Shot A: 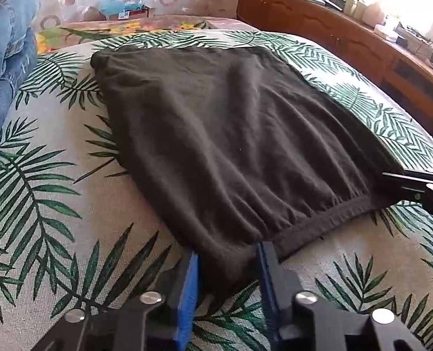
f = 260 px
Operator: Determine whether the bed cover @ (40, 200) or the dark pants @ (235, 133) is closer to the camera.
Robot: the bed cover
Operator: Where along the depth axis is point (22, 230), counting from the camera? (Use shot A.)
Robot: around 4.6 inches
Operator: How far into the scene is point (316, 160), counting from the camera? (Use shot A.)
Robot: around 7.1 inches
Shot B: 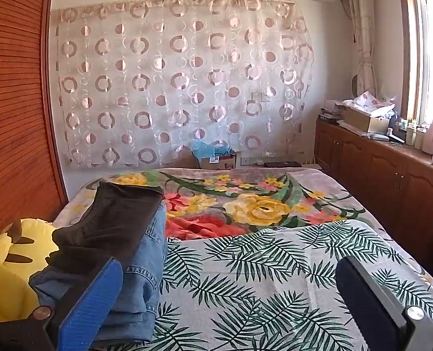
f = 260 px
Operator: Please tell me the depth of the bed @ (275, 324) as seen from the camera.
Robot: around 12.1 inches
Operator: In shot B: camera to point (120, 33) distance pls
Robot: around 67.6 inches
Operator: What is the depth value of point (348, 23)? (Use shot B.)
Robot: around 74.1 inches
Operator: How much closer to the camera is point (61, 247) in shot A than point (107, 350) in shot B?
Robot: 5.6 inches
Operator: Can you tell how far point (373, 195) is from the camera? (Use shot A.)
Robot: around 6.7 inches
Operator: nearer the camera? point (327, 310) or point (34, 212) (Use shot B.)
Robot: point (327, 310)
